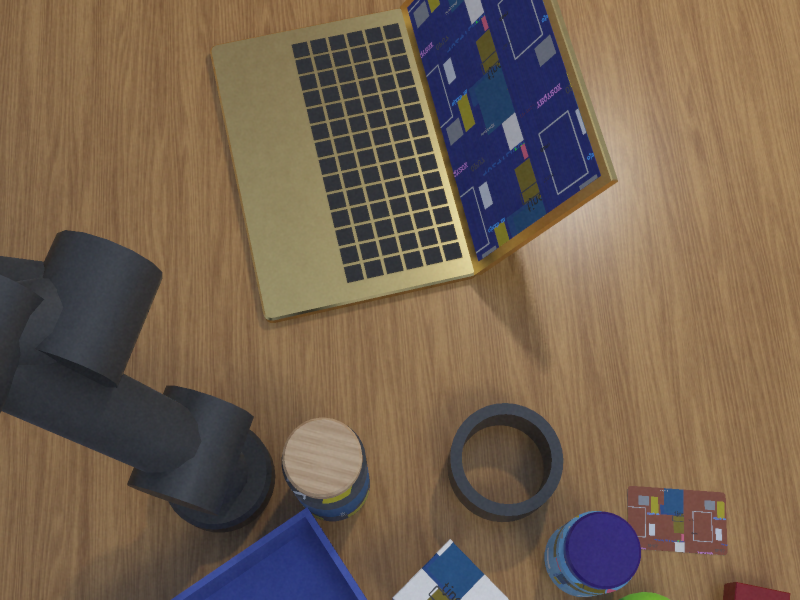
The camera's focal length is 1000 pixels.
Of the jar at (593,554) and the laptop at (405,147), which is a longer way from the camera? Answer in JSON. Answer: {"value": "laptop"}
Of the spot at (489,5) and the spot at (67,349), which is a longer way from the camera? Answer in JSON. Answer: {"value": "spot at (489,5)"}
Of the spot at (750,122) and the spot at (126,333), which is a longer way from the camera? Answer in JSON. Answer: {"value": "spot at (750,122)"}
Please compute the straight-line distance between the jar at (593,554) and the laptop at (405,147). Use centimeters. Answer in JSON. Answer: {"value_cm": 42.7}
In this picture, how far from the camera is the spot at (148,29)? Use centimeters. Answer in JSON. Answer: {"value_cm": 102.8}
How much distance lies between the spot at (67,349) and the spot at (750,122), point to point? Use centimeters. Answer in JSON. Answer: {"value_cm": 71.4}
Checking: how far is the spot at (148,29) from the spot at (489,5)? Use centimeters. Answer in JSON. Answer: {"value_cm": 36.1}
